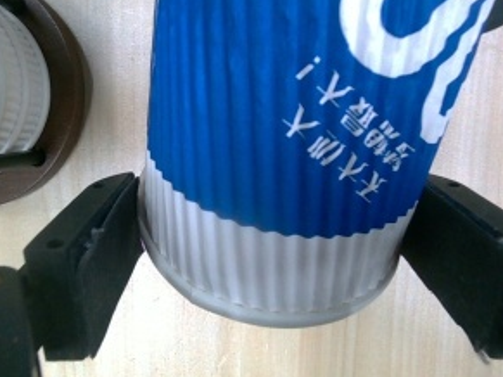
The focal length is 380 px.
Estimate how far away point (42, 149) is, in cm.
16.4
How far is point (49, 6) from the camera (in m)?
0.164
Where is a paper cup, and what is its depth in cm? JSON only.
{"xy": [311, 54], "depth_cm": 4.8}
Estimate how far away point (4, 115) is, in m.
0.135
